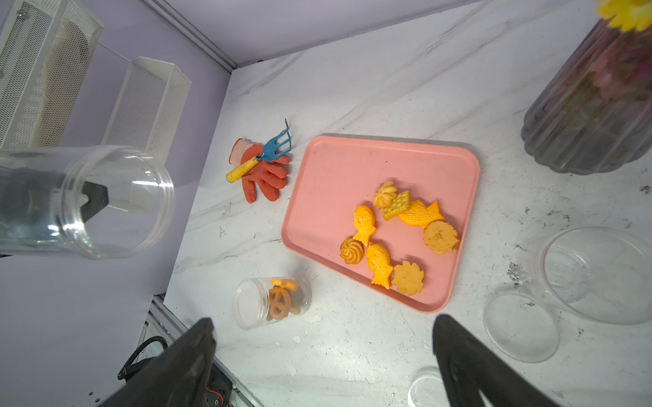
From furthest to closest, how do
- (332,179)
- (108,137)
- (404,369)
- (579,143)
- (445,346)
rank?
1. (108,137)
2. (332,179)
3. (404,369)
4. (579,143)
5. (445,346)

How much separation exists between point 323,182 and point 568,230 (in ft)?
1.113

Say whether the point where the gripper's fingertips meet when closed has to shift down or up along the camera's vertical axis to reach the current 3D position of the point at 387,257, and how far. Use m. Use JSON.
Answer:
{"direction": "down", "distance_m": 0.032}

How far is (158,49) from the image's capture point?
608mm

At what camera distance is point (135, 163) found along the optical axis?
143 millimetres

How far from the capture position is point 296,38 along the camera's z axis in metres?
0.574

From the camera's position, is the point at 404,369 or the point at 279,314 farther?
the point at 279,314

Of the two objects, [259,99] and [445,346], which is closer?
[445,346]

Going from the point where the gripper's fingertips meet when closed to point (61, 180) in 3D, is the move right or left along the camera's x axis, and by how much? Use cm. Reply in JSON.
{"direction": "left", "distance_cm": 12.7}

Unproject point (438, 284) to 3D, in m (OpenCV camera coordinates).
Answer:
(0.157, 0.108, 0.309)

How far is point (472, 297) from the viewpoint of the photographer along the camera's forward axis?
289 mm

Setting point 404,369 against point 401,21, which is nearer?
point 404,369

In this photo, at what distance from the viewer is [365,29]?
49.1cm

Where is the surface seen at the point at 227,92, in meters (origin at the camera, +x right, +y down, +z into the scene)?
(-0.304, -0.318, 0.731)

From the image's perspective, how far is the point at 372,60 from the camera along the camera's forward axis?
1.485 feet

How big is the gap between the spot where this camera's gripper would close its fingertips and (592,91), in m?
0.266

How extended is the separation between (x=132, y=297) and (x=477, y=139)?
906 millimetres

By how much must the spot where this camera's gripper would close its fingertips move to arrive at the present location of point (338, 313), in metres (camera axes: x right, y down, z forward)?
(0.027, 0.126, 0.282)

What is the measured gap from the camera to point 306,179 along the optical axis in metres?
0.471

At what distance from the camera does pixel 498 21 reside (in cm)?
34.3

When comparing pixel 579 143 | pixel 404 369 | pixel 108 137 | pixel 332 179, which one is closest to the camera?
pixel 579 143

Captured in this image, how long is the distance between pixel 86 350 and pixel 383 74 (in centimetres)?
95.5

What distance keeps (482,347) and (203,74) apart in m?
0.855

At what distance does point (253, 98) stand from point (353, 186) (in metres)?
0.415

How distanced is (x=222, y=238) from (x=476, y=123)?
57.6 cm

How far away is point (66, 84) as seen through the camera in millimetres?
400

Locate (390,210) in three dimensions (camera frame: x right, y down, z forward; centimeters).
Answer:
(10.2, 1.6, 34.4)
